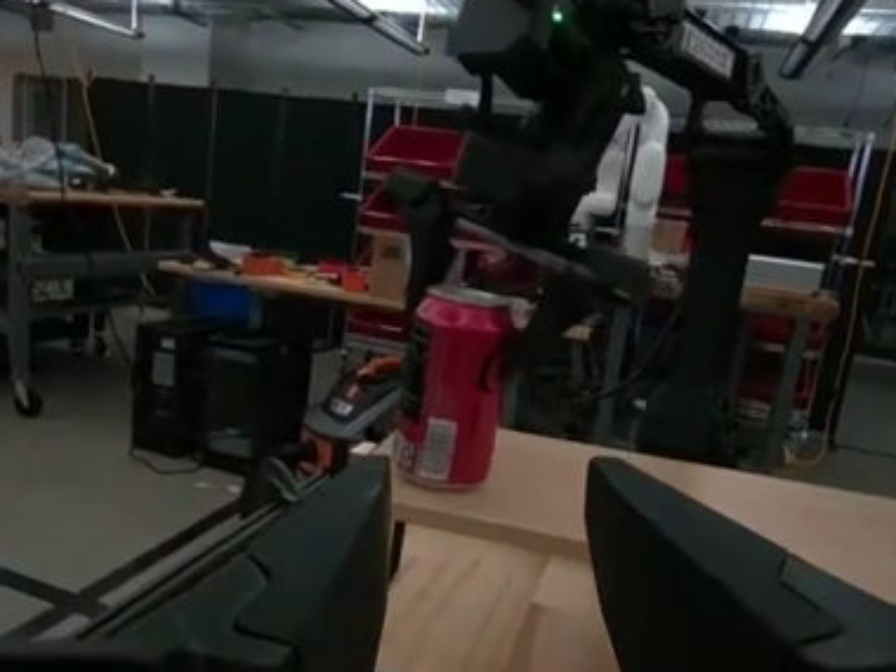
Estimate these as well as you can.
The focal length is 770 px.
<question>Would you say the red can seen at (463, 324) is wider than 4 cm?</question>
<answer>yes</answer>
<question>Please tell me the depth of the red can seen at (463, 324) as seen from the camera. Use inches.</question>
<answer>18.2 in</answer>
